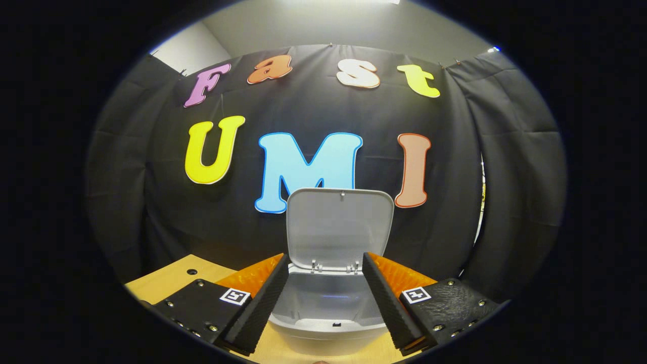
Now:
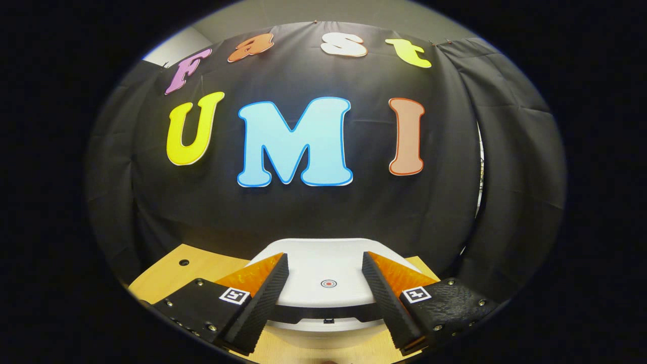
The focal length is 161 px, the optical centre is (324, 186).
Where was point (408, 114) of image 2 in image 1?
[415, 149]
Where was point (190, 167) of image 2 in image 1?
[208, 186]
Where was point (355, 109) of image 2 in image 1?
[366, 146]
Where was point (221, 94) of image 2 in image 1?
[242, 118]
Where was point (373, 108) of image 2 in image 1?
[383, 144]
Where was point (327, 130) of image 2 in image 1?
[340, 165]
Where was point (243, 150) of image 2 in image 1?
[262, 178]
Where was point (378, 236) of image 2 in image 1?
hidden
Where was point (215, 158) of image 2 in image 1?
[234, 182]
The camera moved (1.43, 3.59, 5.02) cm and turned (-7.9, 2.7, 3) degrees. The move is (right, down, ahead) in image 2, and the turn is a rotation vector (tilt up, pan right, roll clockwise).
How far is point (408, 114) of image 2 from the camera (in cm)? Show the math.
In image 1: (415, 149)
Lens distortion: too large to triangulate
Depth by eye ≈ 44.3 cm
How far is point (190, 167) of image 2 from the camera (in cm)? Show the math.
In image 1: (208, 186)
Lens distortion: too large to triangulate
Depth by eye ≈ 43.6 cm
